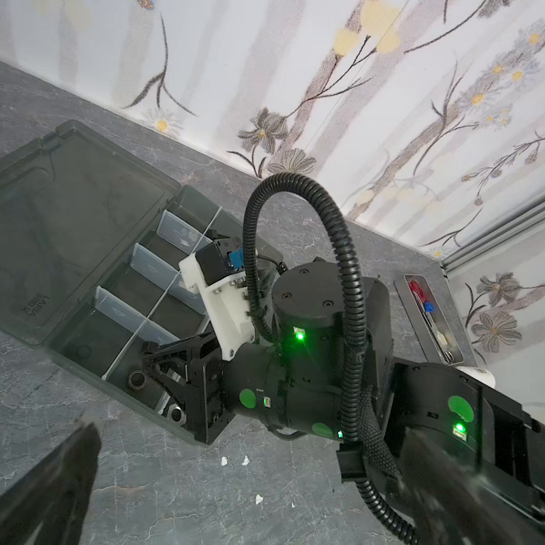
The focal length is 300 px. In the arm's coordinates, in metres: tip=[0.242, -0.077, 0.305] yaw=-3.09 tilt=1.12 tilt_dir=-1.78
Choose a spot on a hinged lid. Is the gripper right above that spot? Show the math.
Hinged lid: at (29, 236)
Spot straight below the gripper: (108, 474)
Offset right in the image ≈ -0.148 m
Offset up in the image ≈ 0.235 m
Image right, in the arm's axes = (cos(yaw), sin(yaw)) = (cos(-3.09), sin(-3.09)) = (-0.999, -0.052)
Image up, in the arm's axes = (-sin(yaw), cos(yaw)) = (0.052, -0.999)
Move = offset right · image right + offset up · image up = -0.148 · (-0.999, -0.052) + 0.235 · (0.052, -0.999) = (0.160, -0.227) m
Target = tip + move = (0.242, -0.077) + (0.160, -0.227) = (0.402, -0.304) m
Distance to move = √(0.160² + (-0.227)²) = 0.278 m
Lined up (within 0.02 m)? 0.278 ≥ 0.02, so no
